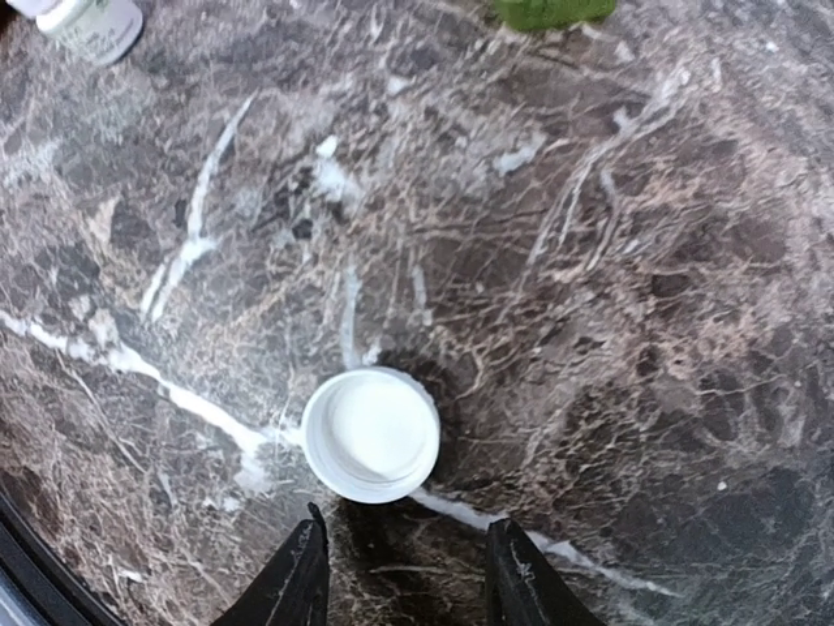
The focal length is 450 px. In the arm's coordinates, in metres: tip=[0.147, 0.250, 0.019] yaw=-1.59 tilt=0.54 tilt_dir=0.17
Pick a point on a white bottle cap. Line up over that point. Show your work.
White bottle cap: pixel (369, 423)
Where the gripper would land: (410, 527)
Offset right in the image ≈ -0.008 m
Offset up in the image ≈ 0.028 m
Image right, in the arm's axes = (cos(yaw), sin(yaw)) = (cos(-1.59), sin(-1.59)) = (-0.019, -1.000)
Image up, in the arm's axes = (-sin(yaw), cos(yaw)) = (1.000, -0.019)
Move = offset right · image right + offset up · image up = -0.008 · (-0.019, -1.000) + 0.028 · (1.000, -0.019) = (0.028, 0.007) m
Goal = tip + move = (0.147, 0.250) + (0.028, 0.007) = (0.175, 0.257) m
Length of the move = √(0.028² + 0.007²) = 0.029 m
Already lined up (within 0.02 m)? 0.029 ≥ 0.02, so no
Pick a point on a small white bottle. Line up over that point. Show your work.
Small white bottle: pixel (99, 29)
Where the gripper would land: (410, 527)
Offset right in the image ≈ -0.103 m
Offset up in the image ≈ 0.149 m
Image right, in the arm's axes = (cos(yaw), sin(yaw)) = (cos(-1.59), sin(-1.59)) = (-0.019, -1.000)
Image up, in the arm's axes = (-sin(yaw), cos(yaw)) = (1.000, -0.019)
Move = offset right · image right + offset up · image up = -0.103 · (-0.019, -1.000) + 0.149 · (1.000, -0.019) = (0.151, 0.100) m
Goal = tip + move = (0.147, 0.250) + (0.151, 0.100) = (0.298, 0.350) m
Length of the move = √(0.151² + 0.100²) = 0.181 m
Already lined up (within 0.02 m)? 0.181 ≥ 0.02, so no
